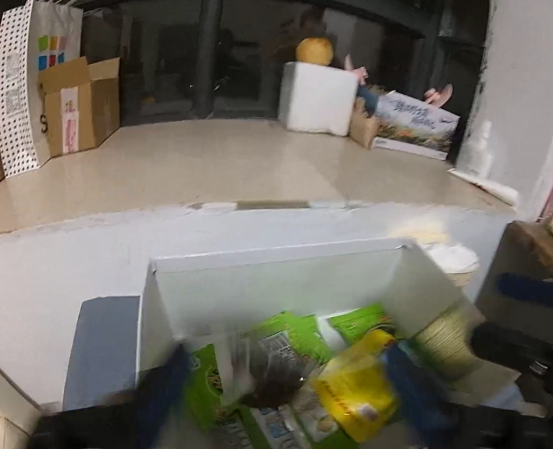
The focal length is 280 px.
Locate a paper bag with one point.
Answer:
(35, 79)

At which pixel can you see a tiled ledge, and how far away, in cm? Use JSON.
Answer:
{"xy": [228, 159], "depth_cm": 43.3}

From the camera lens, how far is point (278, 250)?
0.253 meters

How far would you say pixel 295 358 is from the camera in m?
0.230

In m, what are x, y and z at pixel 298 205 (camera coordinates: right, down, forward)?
(0.026, -0.022, 0.327)

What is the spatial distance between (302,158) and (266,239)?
7.90 inches

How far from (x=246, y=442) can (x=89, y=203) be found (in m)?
0.315

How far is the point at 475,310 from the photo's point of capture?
0.200 m

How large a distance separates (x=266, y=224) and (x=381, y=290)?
17.1cm

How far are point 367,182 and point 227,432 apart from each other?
382mm

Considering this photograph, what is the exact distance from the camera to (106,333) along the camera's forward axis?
0.271 metres

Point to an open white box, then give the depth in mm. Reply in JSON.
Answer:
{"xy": [277, 280], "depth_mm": 271}

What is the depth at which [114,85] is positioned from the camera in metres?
0.555

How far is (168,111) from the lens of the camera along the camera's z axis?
0.712 metres

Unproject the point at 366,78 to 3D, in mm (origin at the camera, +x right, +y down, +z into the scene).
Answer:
(281, -491, 778)

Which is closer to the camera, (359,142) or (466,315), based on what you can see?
(466,315)

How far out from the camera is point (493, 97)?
524 millimetres

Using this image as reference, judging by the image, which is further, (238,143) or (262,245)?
(238,143)

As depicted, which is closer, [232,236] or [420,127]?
[232,236]

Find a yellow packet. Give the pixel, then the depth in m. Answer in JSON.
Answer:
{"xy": [357, 400], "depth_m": 0.207}

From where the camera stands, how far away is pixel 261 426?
0.581ft

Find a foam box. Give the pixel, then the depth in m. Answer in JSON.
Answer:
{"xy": [317, 97], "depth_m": 0.609}
